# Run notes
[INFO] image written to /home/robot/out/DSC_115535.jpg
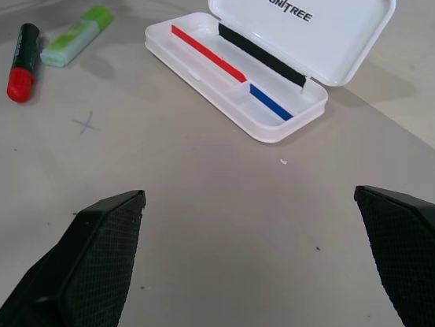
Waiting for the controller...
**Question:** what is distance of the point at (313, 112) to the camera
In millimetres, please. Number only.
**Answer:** 264

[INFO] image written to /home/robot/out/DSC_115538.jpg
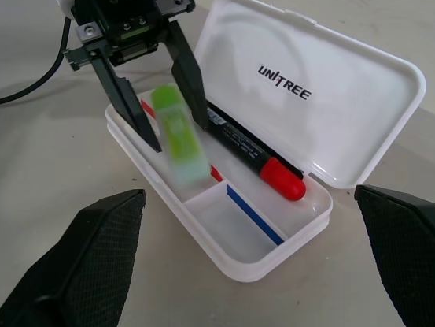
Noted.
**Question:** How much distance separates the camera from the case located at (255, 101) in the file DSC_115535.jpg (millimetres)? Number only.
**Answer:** 285

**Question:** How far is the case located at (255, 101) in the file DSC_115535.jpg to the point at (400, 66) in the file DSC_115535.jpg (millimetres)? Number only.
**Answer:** 201

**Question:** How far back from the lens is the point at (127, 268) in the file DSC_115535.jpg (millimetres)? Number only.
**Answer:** 86

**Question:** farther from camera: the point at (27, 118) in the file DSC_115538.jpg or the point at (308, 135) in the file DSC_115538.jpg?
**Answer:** point at (27, 118) in the file DSC_115538.jpg

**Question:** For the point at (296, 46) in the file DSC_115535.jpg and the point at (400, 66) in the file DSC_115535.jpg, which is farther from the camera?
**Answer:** point at (400, 66) in the file DSC_115535.jpg

